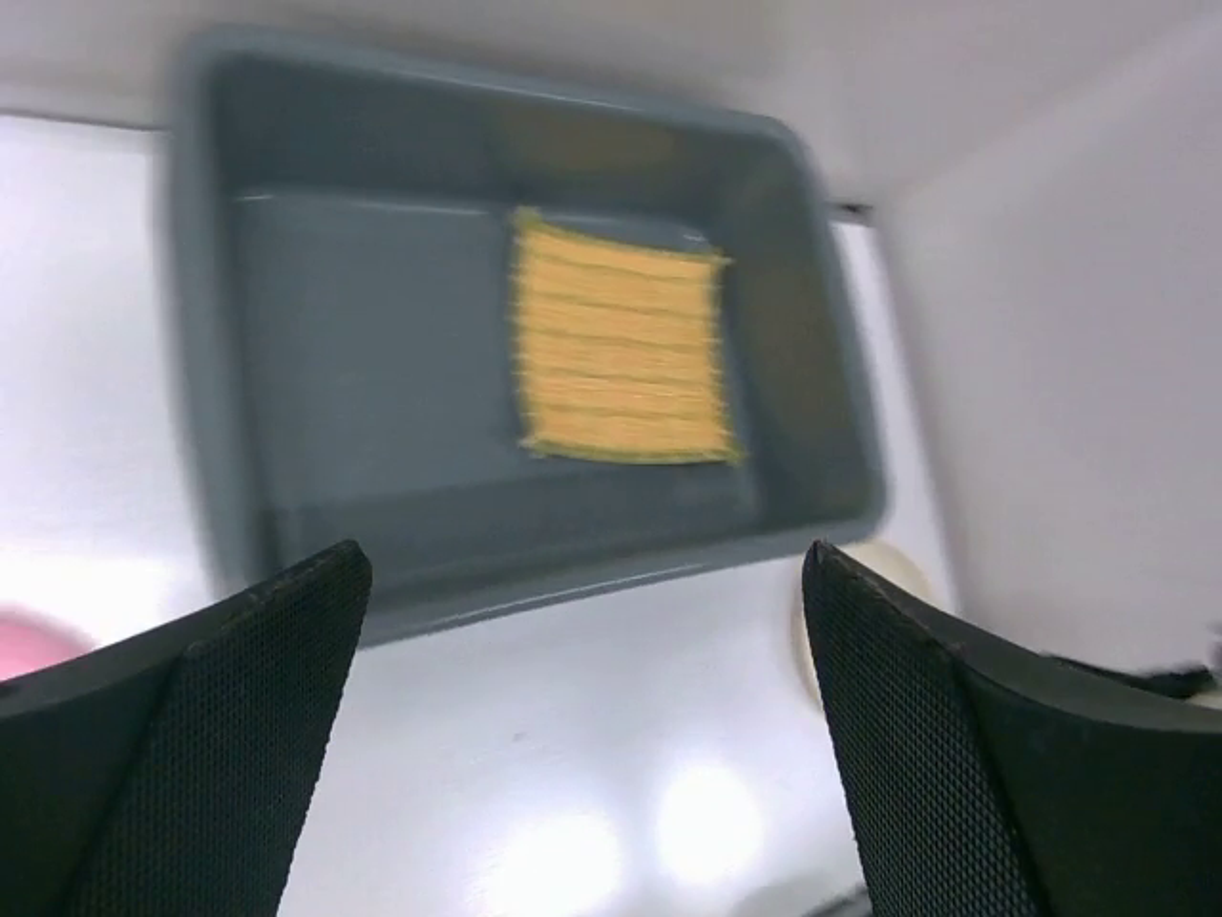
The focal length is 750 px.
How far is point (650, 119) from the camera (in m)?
0.58
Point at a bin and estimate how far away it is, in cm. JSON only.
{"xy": [210, 363], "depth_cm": 38.8}
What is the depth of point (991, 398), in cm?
82.9
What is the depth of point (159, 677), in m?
0.08
